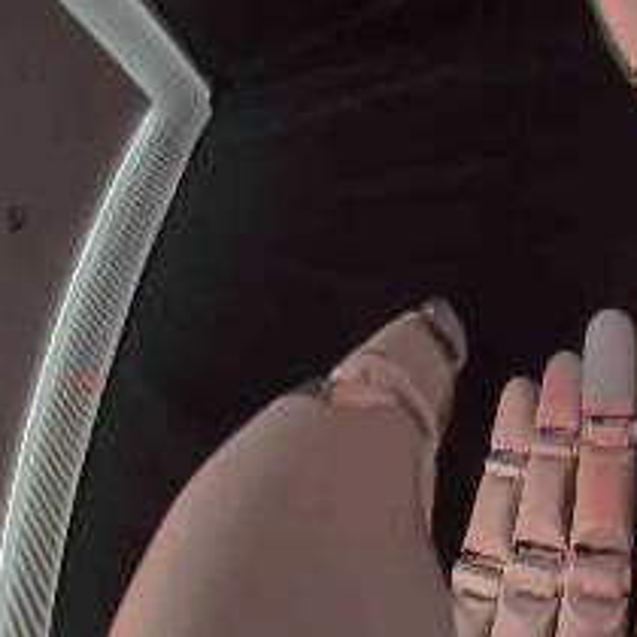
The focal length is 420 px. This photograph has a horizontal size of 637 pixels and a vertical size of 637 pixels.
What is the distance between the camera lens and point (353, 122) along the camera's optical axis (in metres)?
1.123

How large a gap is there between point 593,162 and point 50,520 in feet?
5.569

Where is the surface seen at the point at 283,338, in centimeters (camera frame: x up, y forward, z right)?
(-3.3, 91.7, -7.6)

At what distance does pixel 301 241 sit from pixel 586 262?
2.090 feet

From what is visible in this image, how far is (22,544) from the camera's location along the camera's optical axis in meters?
1.132

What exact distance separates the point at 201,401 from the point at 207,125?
109.4cm

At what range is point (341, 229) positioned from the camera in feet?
3.145

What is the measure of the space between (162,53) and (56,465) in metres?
1.287

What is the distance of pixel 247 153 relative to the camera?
4.547 feet

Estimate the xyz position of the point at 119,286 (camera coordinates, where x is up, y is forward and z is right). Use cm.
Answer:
(12.6, 146.7, -72.3)

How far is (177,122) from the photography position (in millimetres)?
1681

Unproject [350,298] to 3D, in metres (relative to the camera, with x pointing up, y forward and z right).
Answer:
(0.033, 0.854, 0.064)

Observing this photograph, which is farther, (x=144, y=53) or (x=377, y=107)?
(x=144, y=53)

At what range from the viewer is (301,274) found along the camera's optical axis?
97.1 centimetres

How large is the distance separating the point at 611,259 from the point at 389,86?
742 millimetres

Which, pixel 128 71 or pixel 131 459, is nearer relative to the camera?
pixel 131 459

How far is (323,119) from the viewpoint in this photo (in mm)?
1214

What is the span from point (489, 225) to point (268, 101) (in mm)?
1010

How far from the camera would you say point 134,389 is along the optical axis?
1220 mm

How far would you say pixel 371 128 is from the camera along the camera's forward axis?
3.507ft

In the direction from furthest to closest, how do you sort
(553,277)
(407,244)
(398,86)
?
(398,86) > (407,244) > (553,277)

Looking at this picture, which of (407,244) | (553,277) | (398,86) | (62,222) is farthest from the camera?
(62,222)
